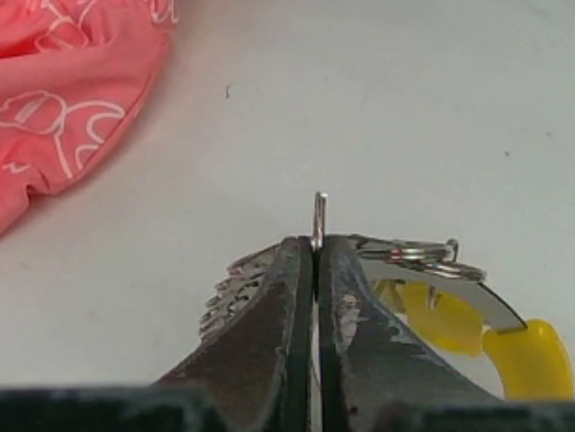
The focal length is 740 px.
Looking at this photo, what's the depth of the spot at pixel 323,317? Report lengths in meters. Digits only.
0.104

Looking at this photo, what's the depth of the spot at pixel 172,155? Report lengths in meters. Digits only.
0.345

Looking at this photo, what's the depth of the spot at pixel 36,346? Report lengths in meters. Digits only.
0.309

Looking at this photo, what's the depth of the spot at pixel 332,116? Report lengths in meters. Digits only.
0.338

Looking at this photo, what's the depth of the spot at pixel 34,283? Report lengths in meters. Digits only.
0.325

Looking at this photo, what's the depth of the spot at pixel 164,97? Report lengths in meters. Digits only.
0.365

